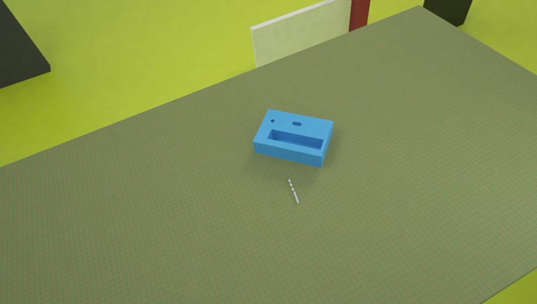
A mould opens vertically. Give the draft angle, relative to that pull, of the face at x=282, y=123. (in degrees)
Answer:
90°
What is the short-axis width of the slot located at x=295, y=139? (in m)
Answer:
0.026 m
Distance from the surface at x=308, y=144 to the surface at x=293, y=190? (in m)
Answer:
0.108 m
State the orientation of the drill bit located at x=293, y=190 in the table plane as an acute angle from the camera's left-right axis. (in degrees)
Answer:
75°
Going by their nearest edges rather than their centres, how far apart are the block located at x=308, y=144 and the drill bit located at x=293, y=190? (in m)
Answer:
0.043 m
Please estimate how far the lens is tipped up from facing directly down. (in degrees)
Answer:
39°
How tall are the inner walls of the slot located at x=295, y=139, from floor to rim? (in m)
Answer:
0.028 m
